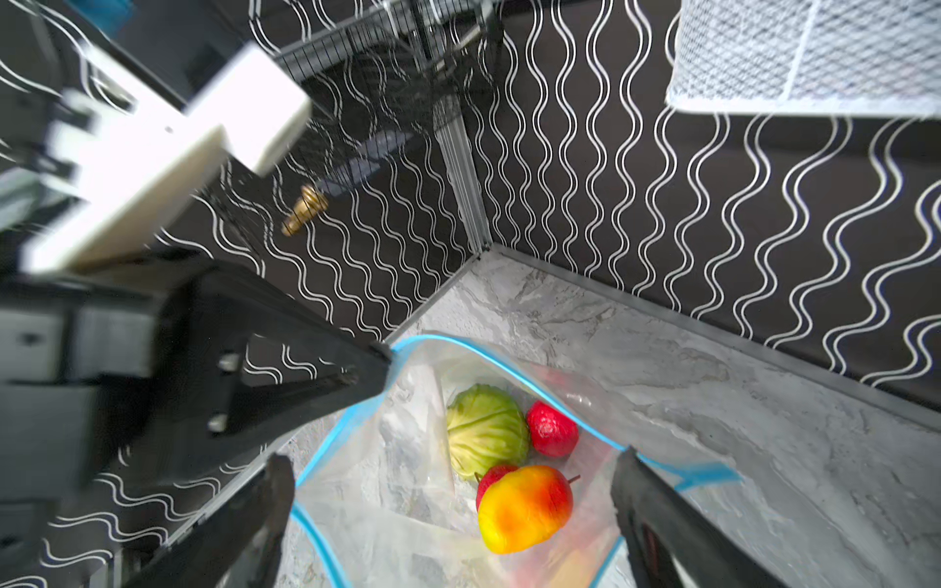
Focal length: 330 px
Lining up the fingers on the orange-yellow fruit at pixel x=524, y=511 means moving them 5.7 cm right and 17.3 cm down.
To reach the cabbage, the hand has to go right.
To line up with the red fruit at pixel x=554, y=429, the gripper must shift right.
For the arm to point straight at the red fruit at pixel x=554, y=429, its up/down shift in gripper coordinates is 20.1 cm down.
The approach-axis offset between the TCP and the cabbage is 17.7 cm.
